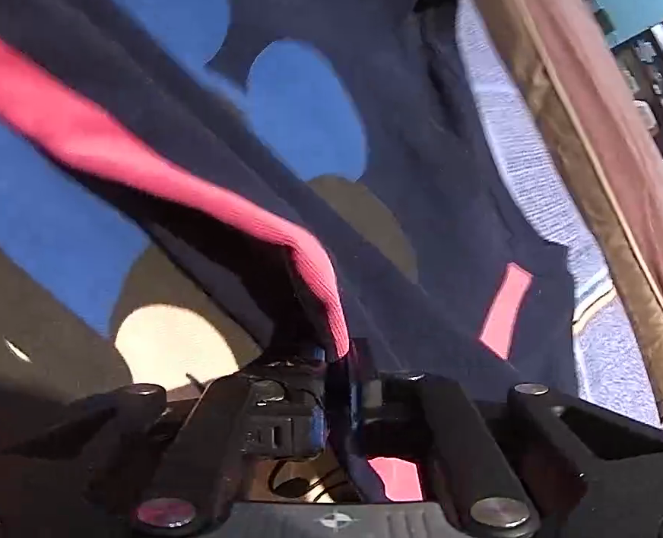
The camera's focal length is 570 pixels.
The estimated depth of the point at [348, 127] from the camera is 0.22m.
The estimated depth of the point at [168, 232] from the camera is 0.13m.
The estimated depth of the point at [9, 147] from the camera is 0.11m.
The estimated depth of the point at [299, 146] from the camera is 0.20m.
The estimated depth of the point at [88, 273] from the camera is 0.12m.
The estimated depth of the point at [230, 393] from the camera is 0.09m.
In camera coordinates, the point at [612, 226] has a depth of 0.78m.
